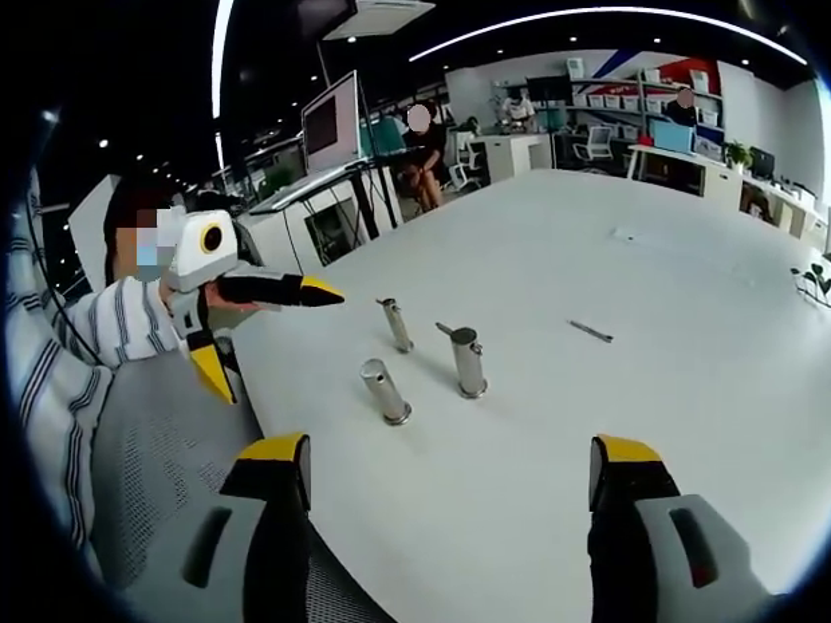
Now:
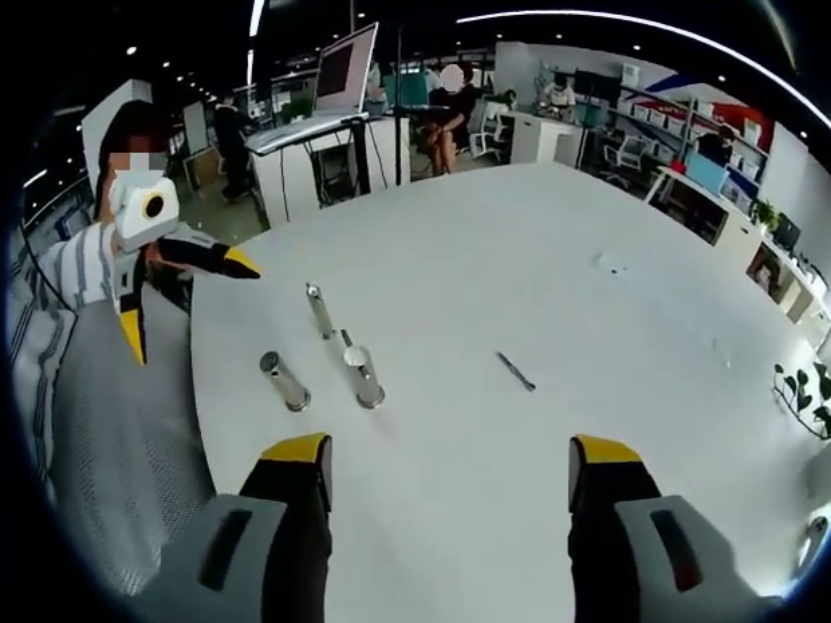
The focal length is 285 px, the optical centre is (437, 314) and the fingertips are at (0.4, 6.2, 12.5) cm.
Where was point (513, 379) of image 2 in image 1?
[591, 338]
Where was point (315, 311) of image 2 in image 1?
[391, 325]
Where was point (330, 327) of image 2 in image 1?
[407, 340]
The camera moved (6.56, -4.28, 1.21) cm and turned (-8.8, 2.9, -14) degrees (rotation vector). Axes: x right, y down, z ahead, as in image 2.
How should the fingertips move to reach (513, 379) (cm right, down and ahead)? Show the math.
Same point in image 1: (591, 338)
Lens distortion: too large to triangulate
Depth ~ 25.9 cm
Right of the camera ~ 7.2 cm
Down from the camera ~ 6.2 cm
From the fingertips = (right, down, depth) - fingertips = (7.2, 6.2, 25.9) - (0.4, 6.2, 12.5) = (6.8, 0.0, 13.4) cm
Would the fingertips close on that exact spot? no
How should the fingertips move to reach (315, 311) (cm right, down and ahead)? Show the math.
Same point in image 1: (391, 325)
Lens distortion: too large to triangulate
Depth ~ 25.9 cm
Right of the camera ~ -11.8 cm
Down from the camera ~ -0.3 cm
From the fingertips = (right, down, depth) - fingertips = (-11.8, -0.3, 25.9) - (0.4, 6.2, 12.5) = (-12.2, -6.5, 13.4) cm
Would the fingertips close on that exact spot? no
